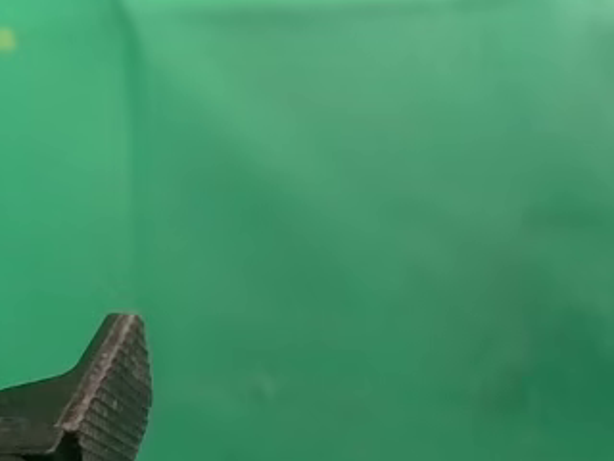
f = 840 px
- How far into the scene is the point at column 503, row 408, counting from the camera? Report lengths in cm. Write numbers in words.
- thirty centimetres
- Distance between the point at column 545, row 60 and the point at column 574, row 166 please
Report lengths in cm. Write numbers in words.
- six centimetres
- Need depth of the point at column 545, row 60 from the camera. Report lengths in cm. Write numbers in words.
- thirty-nine centimetres
